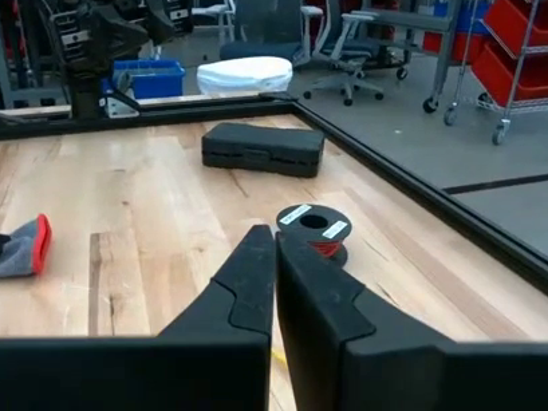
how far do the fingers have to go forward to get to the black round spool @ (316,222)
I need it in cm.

26.3 cm.

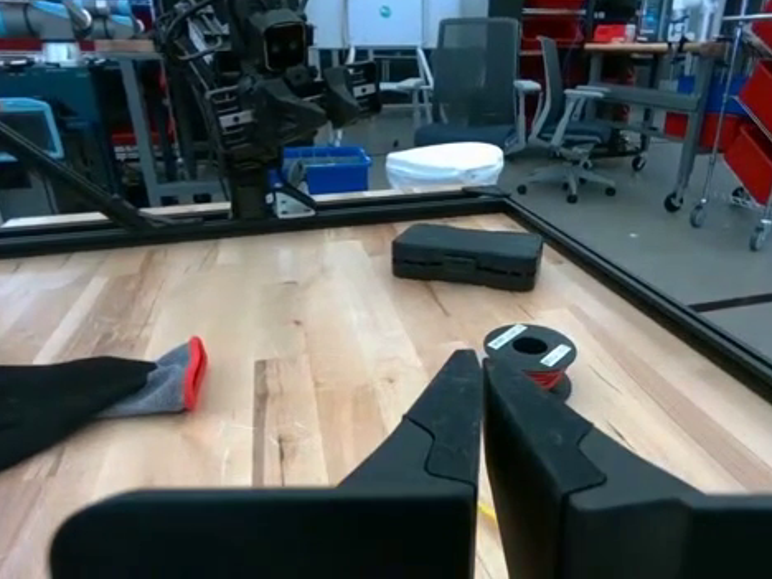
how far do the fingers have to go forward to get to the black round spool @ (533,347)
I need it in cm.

26.5 cm.

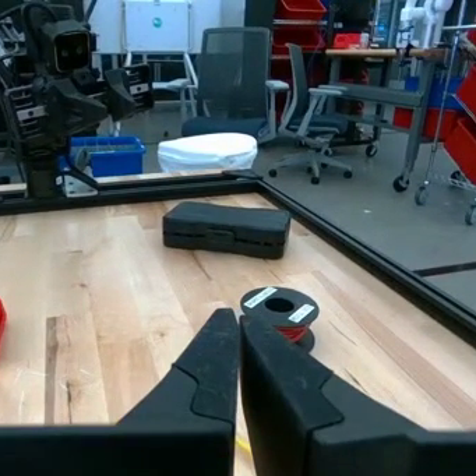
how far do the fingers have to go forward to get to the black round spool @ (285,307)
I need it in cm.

26.1 cm.

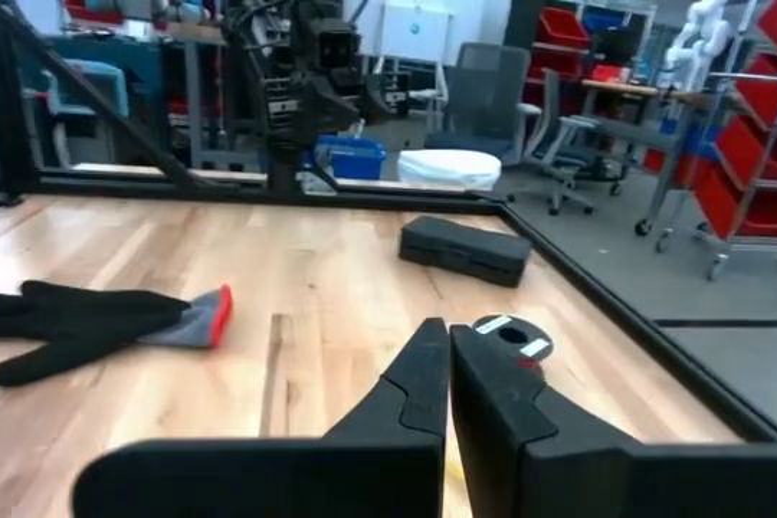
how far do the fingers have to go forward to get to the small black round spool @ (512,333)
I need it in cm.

26.1 cm.

